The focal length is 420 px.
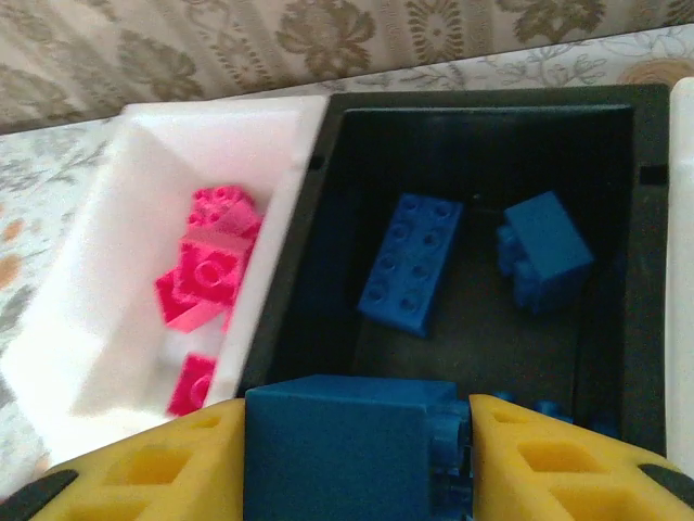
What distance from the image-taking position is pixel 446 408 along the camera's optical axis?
0.081 meters

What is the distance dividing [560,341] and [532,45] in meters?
0.192

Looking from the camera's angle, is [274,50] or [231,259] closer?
[231,259]

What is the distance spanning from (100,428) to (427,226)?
18.3 cm

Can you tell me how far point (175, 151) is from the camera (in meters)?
0.237

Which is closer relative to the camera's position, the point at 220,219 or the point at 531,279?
the point at 531,279

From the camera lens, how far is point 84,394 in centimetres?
21.0

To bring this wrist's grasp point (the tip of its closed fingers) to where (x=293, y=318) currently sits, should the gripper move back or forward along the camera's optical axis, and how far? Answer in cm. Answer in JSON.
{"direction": "forward", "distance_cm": 5.8}

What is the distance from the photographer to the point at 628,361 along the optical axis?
109 mm

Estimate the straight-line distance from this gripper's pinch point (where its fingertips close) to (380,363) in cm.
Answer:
11.3

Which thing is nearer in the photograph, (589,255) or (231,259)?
(589,255)

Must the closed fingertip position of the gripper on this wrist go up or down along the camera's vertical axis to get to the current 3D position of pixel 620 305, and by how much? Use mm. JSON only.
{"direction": "up", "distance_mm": 23}

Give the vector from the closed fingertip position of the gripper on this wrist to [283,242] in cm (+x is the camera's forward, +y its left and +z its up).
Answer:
(6.4, 2.6, 4.2)

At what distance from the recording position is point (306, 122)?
17.8 centimetres

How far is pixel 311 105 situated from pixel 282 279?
0.078 metres

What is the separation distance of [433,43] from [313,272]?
0.647 ft

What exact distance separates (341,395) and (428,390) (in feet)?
0.075

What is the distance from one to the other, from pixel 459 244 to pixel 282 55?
0.630ft

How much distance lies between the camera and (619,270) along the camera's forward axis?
0.124m

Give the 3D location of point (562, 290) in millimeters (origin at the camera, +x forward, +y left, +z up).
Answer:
(166, -84, -12)

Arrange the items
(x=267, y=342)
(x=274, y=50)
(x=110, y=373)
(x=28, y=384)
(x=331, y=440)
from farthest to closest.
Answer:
(x=274, y=50)
(x=110, y=373)
(x=28, y=384)
(x=267, y=342)
(x=331, y=440)

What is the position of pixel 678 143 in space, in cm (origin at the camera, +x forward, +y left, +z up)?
(12.4, -9.7, 3.4)

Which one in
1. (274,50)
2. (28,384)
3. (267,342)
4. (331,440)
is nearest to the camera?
(331,440)

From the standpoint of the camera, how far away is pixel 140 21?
0.939ft

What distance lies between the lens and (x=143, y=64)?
0.323 m

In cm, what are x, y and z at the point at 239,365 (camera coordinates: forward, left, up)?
(14.4, 3.8, -3.6)

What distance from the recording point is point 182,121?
20.9 centimetres
